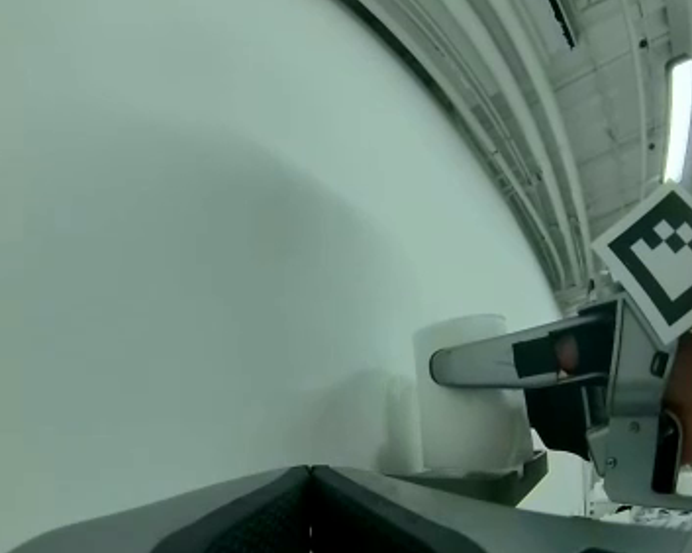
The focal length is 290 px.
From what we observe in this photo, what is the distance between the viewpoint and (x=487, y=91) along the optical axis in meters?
1.427

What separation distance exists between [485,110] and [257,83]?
66.11 inches

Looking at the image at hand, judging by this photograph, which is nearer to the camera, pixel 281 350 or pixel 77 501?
pixel 77 501

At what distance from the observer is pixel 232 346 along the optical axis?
0.506 ft

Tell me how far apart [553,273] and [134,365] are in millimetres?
3968

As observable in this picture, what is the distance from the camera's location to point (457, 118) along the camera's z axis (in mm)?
1551

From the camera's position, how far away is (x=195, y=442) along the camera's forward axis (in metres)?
0.117

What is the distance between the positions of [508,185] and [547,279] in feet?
4.435

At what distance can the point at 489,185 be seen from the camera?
1487 mm

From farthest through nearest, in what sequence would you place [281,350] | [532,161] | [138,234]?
[532,161] → [281,350] → [138,234]

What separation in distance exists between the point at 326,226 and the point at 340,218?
0.027 meters

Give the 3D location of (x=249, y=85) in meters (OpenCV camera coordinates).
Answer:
(-0.093, -0.202, 0.278)

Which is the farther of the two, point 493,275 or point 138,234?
point 493,275

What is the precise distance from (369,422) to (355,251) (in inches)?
6.11

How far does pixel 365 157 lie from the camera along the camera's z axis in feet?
1.322

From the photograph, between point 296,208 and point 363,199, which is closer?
point 296,208

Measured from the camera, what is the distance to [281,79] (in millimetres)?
332

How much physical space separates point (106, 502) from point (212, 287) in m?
0.123

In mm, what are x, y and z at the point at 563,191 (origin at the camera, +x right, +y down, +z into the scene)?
(1629, -675, 2014)

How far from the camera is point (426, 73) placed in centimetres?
135.2

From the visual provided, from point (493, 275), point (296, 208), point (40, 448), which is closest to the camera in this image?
point (40, 448)

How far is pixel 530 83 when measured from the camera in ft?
4.351

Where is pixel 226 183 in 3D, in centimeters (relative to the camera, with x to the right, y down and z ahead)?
(-8.4, -6.9, 20.0)
